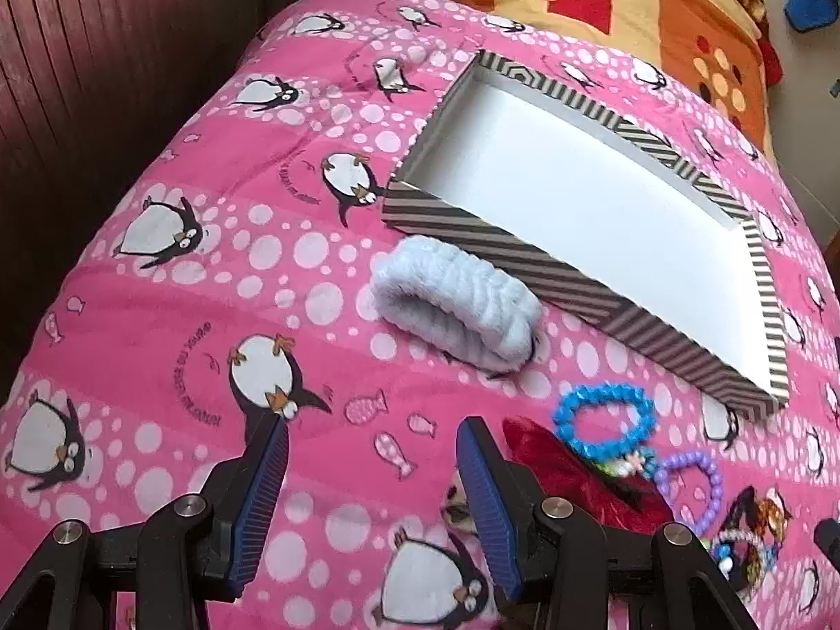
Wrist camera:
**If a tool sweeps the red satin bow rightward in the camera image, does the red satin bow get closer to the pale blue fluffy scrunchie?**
No

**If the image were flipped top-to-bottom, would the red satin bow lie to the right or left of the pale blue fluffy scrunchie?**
Right

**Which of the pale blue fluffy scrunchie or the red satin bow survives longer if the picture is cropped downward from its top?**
The red satin bow

